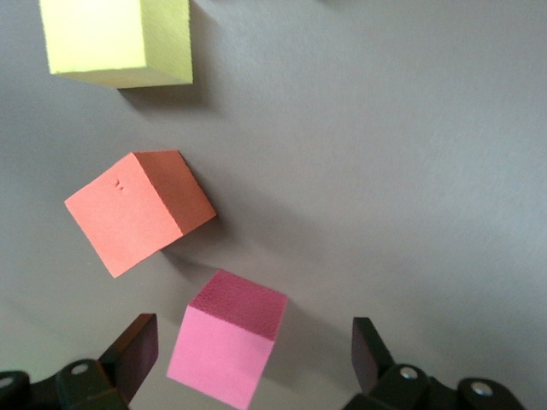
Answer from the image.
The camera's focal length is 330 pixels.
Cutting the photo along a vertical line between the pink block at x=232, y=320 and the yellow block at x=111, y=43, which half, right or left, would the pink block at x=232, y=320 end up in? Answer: Right.
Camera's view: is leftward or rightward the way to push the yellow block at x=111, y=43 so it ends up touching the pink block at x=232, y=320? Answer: Rightward.
